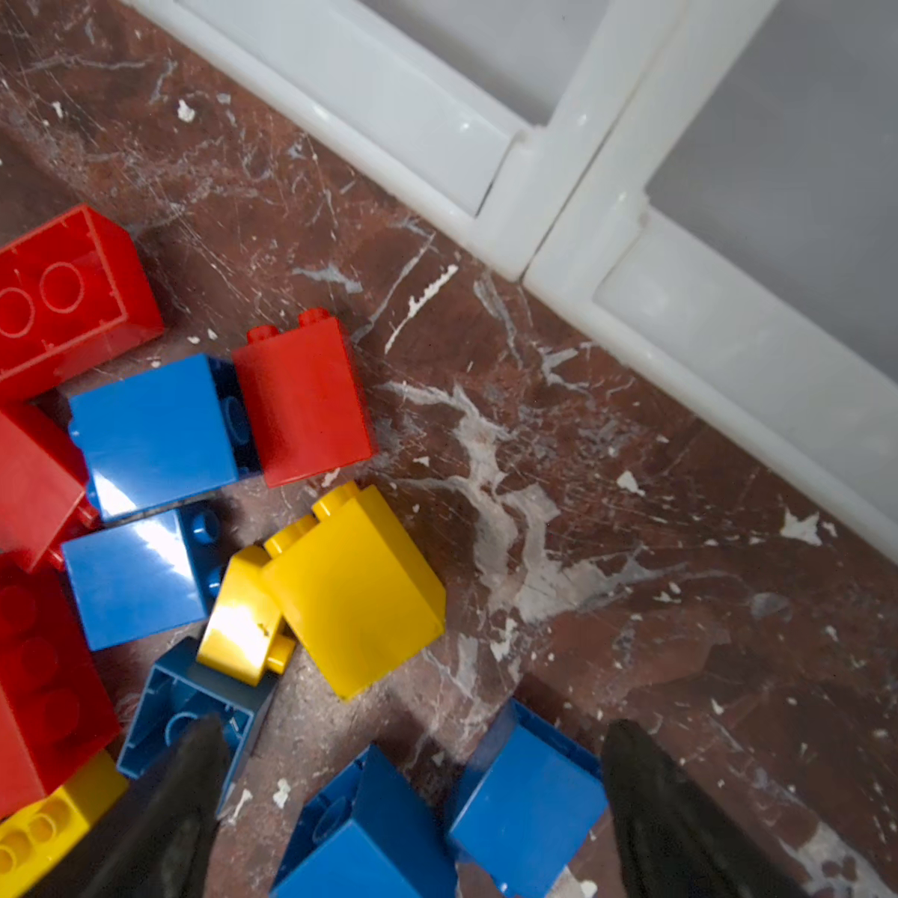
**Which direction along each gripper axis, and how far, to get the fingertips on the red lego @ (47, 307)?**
That's 100 millimeters to the left, 57 millimeters up and 85 millimeters forward.

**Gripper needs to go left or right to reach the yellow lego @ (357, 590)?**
Should be left.

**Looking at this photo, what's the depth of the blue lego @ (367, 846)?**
Approximately 130 millimeters.

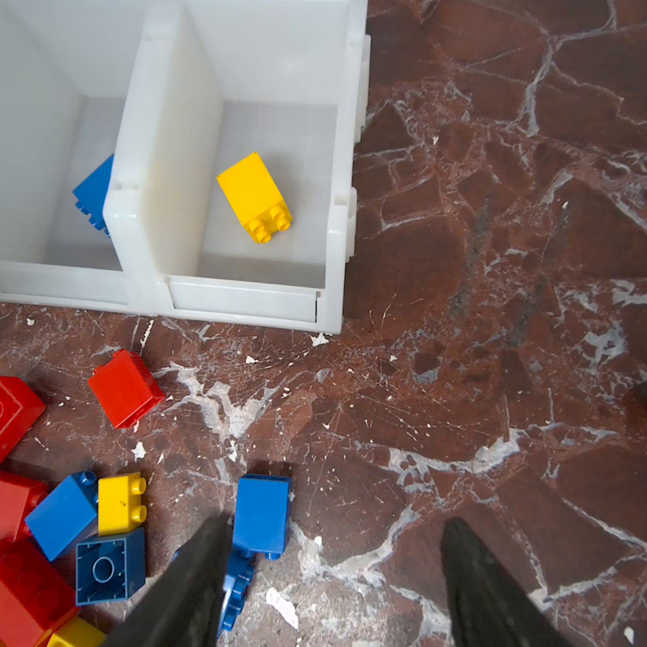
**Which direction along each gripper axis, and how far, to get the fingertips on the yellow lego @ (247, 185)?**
That's 51 millimeters to the left, 56 millimeters up and 193 millimeters forward.

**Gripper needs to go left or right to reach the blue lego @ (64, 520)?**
Should be left.

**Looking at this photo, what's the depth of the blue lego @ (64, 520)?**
Approximately 233 millimeters.

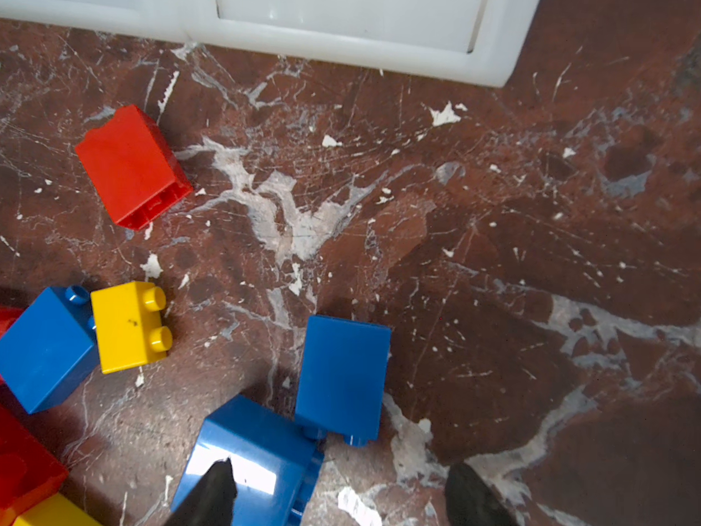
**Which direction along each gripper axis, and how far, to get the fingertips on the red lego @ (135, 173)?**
That's 81 millimeters to the left, 49 millimeters up and 94 millimeters forward.

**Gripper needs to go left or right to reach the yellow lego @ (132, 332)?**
Should be left.

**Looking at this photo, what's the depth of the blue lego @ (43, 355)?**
Approximately 154 millimeters.

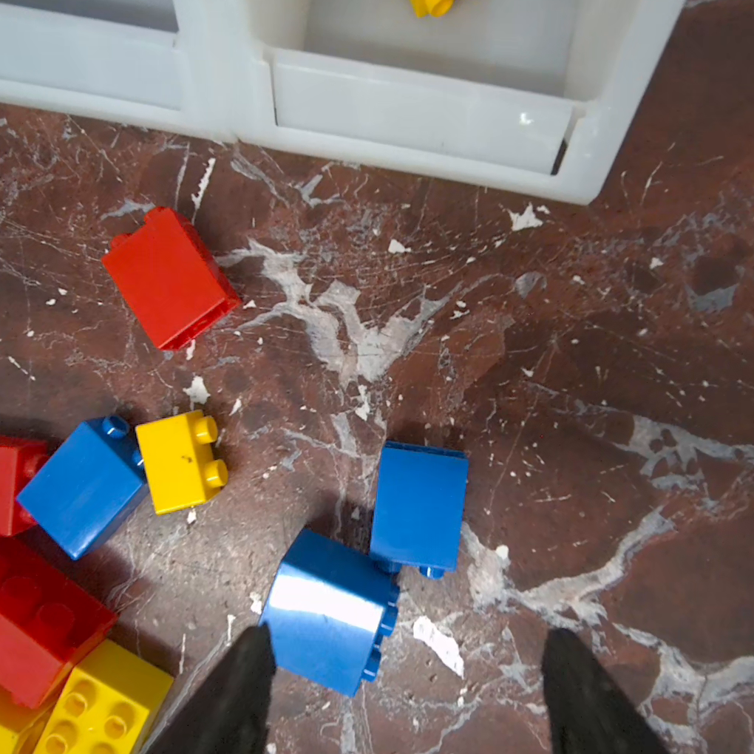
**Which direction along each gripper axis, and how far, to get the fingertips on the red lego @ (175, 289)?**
That's 80 millimeters to the left, 28 millimeters up and 113 millimeters forward.

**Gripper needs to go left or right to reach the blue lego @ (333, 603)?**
Should be left.

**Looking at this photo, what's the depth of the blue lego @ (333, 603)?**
Approximately 167 millimeters.

